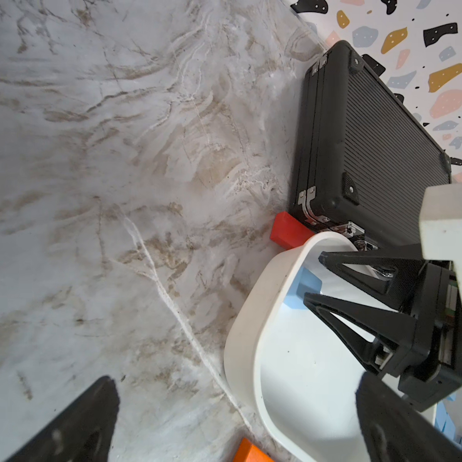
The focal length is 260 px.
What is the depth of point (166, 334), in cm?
20.0
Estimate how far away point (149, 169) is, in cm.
21.3
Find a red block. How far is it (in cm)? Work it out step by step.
Position in the image: (288, 235)
Opposite edges: (280, 245), (298, 221)
Size in the image = √((298 - 280)² + (245 - 221)²) = 30 px
Physical size ≈ 3.2 cm
Distance = focal length × physical size / size in the image = 260 × 3.2 / 30 = 27.7 cm
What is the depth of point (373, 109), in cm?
31.1
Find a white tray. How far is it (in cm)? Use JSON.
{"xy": [293, 372], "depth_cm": 25.8}
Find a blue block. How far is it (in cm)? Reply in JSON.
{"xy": [307, 283], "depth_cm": 23.5}
